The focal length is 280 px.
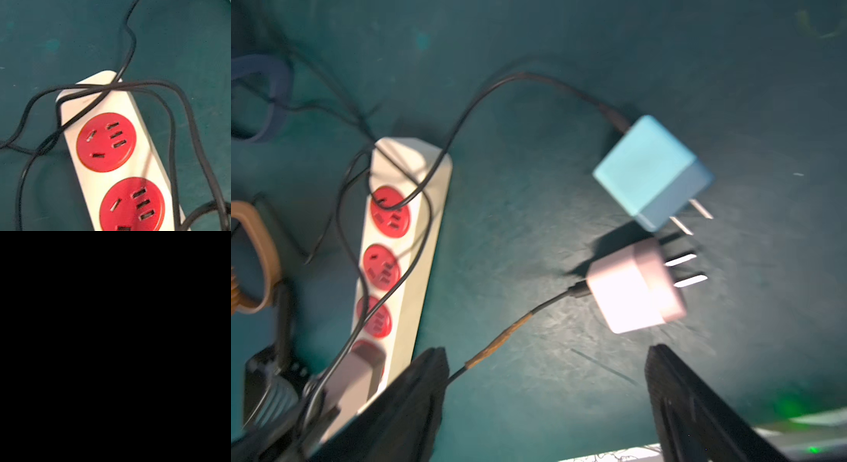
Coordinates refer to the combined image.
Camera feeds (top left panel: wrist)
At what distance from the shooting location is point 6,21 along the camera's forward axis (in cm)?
28.4

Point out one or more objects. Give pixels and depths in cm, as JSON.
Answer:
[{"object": "power strip", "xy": [132, 212], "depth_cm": 16.2}]

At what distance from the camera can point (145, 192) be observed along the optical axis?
16.2 cm

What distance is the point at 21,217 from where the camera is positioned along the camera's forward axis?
0.22 metres

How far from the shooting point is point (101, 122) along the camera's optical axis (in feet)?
0.62

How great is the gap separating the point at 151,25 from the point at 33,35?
9.6 centimetres

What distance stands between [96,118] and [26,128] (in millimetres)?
68

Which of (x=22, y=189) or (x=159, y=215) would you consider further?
(x=22, y=189)

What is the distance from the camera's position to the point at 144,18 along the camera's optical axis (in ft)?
0.80

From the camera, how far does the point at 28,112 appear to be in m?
0.24

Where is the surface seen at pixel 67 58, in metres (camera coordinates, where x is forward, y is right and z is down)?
(0.252, -0.033, -0.041)

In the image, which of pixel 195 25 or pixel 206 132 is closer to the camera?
pixel 206 132

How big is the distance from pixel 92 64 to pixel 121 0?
0.06m

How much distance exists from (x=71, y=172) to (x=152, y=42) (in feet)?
0.35

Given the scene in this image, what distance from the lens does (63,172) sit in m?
0.22

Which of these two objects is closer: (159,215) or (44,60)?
(159,215)

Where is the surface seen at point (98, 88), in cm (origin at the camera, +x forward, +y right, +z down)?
(20.0, -0.9, -1.6)

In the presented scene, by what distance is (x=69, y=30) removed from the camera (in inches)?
10.26
